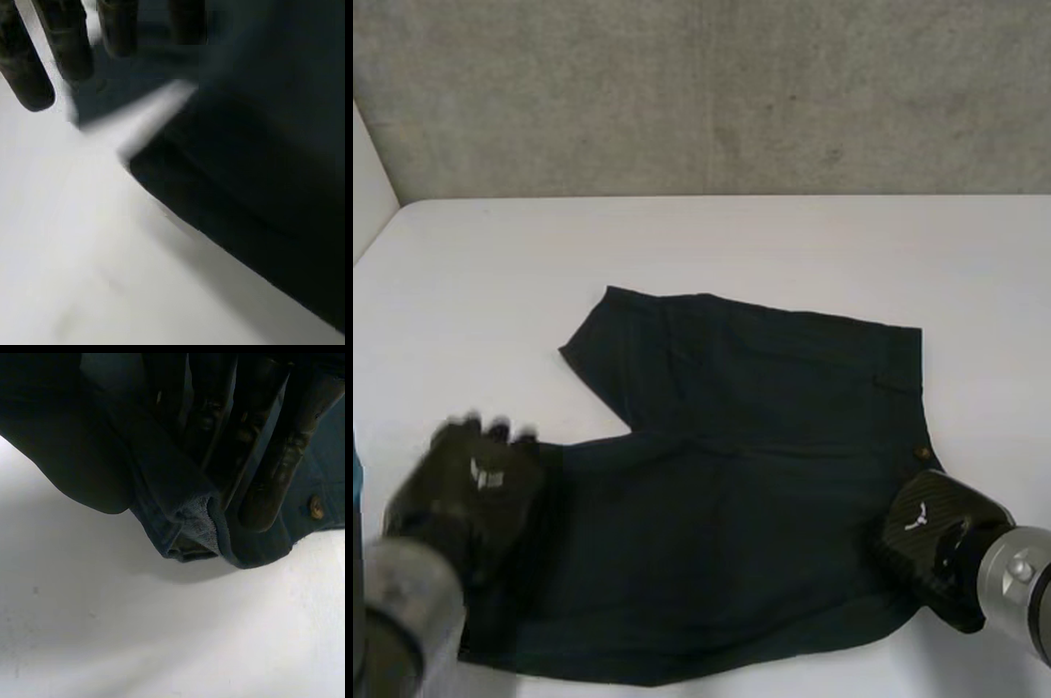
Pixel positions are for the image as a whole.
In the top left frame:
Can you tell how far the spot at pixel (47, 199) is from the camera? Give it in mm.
About 397 mm
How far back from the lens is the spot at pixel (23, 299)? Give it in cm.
About 34.1 cm
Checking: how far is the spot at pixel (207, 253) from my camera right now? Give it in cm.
About 24.8 cm
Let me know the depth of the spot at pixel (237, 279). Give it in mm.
About 227 mm
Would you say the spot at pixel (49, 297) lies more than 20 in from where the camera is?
No
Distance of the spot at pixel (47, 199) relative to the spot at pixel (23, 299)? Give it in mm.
About 96 mm
